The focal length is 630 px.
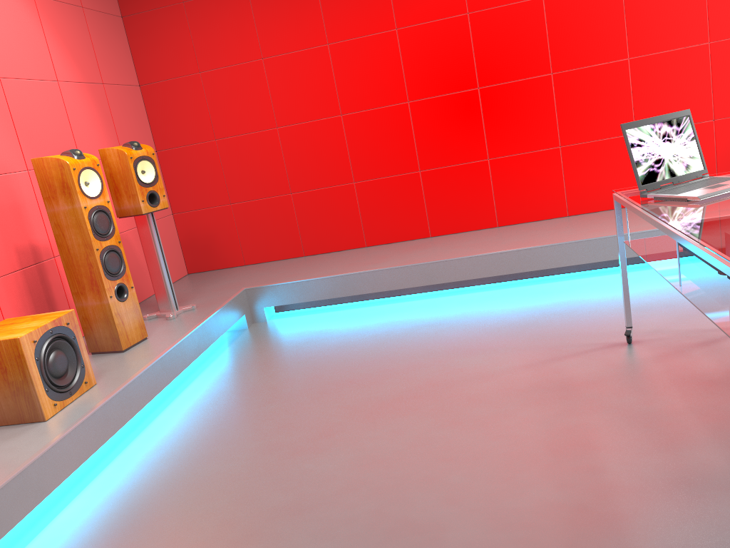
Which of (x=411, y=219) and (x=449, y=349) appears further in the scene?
(x=411, y=219)

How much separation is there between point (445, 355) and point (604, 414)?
0.95m

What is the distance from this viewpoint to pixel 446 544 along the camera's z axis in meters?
1.75

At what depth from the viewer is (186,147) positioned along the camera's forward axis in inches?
192

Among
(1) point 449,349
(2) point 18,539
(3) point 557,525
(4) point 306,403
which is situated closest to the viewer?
(3) point 557,525

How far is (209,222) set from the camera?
5.01 meters

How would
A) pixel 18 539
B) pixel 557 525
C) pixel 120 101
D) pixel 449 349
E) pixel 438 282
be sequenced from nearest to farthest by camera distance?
pixel 557 525 < pixel 18 539 < pixel 449 349 < pixel 438 282 < pixel 120 101

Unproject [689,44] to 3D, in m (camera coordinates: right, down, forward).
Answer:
(2.13, -1.50, 4.15)

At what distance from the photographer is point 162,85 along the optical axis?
479cm

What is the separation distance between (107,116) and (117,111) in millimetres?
158

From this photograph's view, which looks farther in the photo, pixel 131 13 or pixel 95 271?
pixel 131 13

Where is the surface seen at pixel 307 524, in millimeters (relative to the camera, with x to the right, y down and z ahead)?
(-177, 774, 1952)

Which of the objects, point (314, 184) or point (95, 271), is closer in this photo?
point (95, 271)

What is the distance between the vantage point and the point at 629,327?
2809 mm

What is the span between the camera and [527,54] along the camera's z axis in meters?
4.32

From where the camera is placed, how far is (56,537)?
2.15 metres

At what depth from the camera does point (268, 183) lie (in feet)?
15.9

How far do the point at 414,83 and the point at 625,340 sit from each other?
2468mm

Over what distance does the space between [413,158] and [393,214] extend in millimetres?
443

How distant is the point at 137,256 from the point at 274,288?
1.06 metres

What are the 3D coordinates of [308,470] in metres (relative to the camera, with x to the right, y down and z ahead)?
(-0.20, 0.70, 2.27)

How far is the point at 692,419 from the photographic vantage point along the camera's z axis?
213 cm

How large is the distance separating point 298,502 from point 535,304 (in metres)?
2.00
